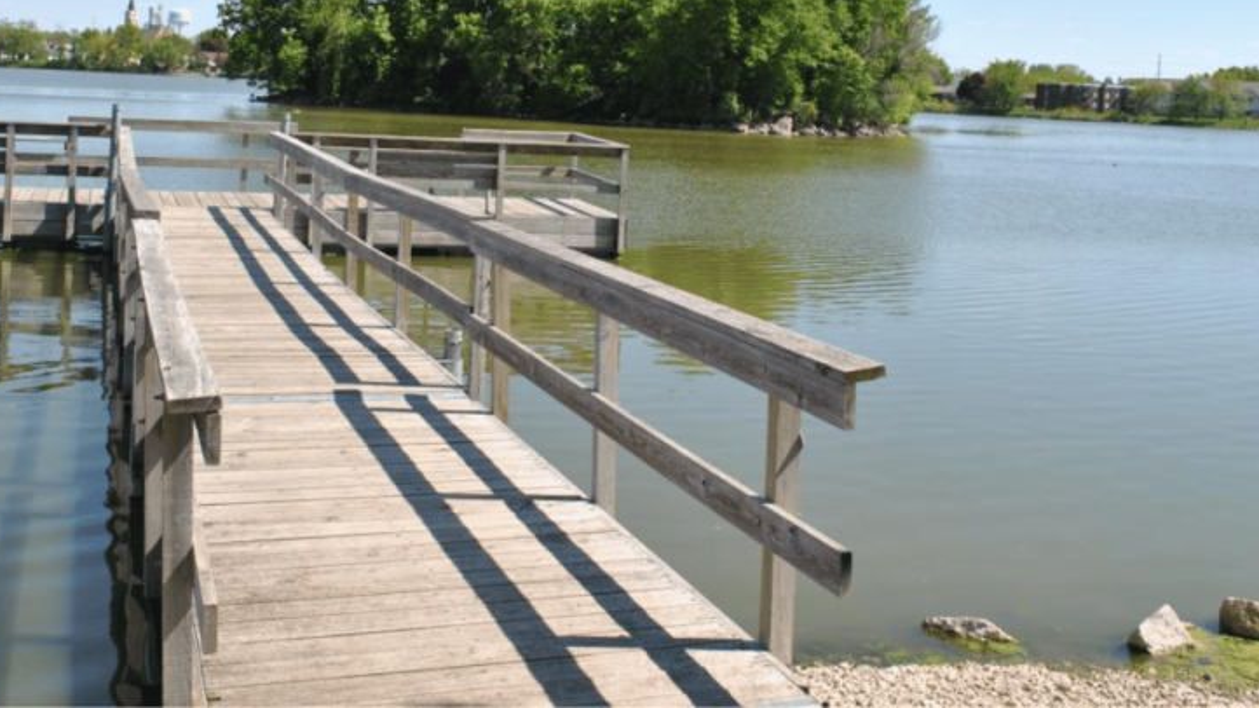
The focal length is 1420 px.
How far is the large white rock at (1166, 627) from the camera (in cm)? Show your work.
Edge pixels: (1125, 642), (1197, 642)
Physical span: about 32.0 cm
Span in pixels = 1197 - 1125 = 72 px
Depth = focal length * physical span / span in pixels = 1420 * 32.0 / 72 = 631.1 cm
